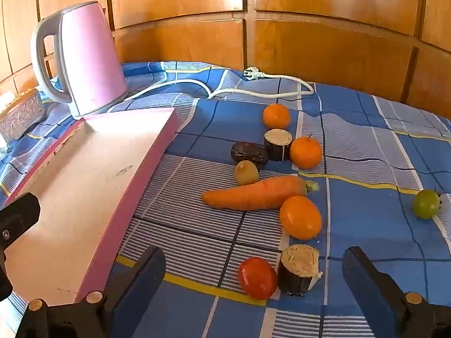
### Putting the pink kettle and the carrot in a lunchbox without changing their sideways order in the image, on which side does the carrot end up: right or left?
right

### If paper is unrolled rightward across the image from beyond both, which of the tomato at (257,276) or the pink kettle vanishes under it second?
the tomato

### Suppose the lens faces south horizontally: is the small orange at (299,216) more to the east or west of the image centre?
west

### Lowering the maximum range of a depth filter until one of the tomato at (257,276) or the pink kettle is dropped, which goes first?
the pink kettle

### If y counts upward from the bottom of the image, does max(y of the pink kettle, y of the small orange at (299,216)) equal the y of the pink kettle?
yes

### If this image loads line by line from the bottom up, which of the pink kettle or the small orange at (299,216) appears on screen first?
the small orange

